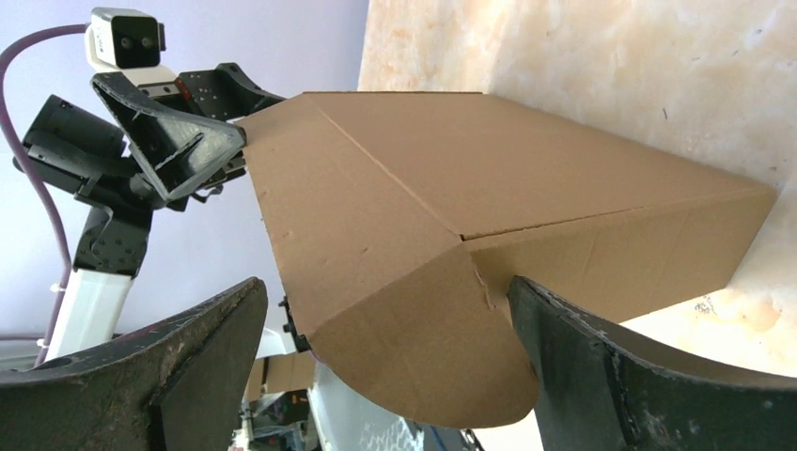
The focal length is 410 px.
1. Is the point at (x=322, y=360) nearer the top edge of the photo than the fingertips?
no
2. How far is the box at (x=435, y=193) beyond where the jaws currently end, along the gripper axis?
about 3.8 centimetres
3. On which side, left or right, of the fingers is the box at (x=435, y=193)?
right
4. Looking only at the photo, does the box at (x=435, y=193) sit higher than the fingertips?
yes
